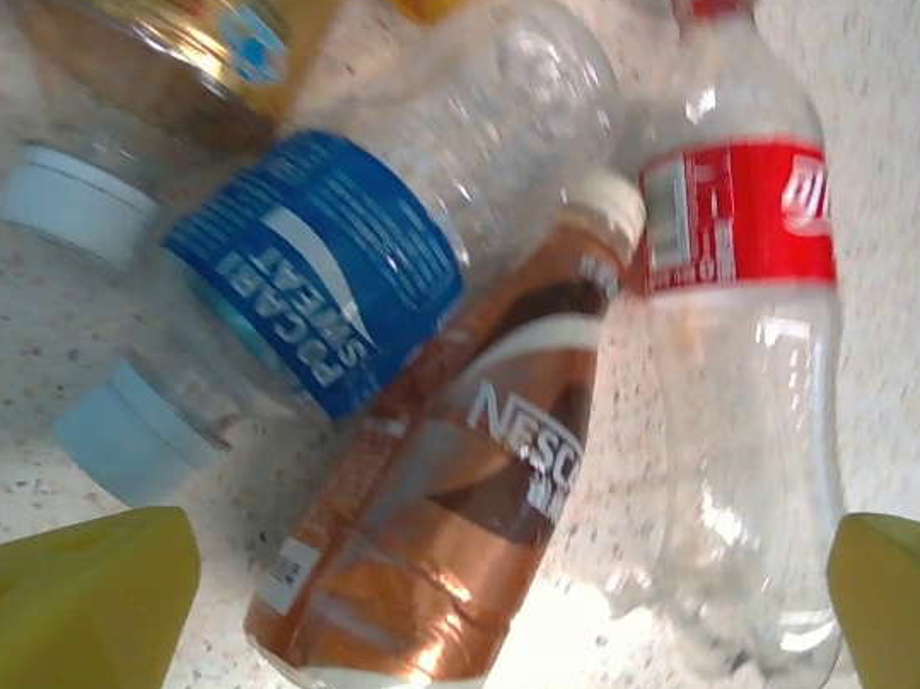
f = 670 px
Looking at this photo, which side of the brown-labelled bottle seen at (468, 490) holds the blue-labelled bottle seen at (323, 277), right or left?
=> Left
In image terms, which way, left or right, should the gripper shift to go from the blue-labelled bottle seen at (323, 277) over to the brown-labelled bottle seen at (468, 490)?
=> Right
If a level laser beam moves upward across the image from its bottom, which of the blue-labelled bottle seen at (323, 277) or the brown-labelled bottle seen at (468, 490) does it cross first?
=> The brown-labelled bottle
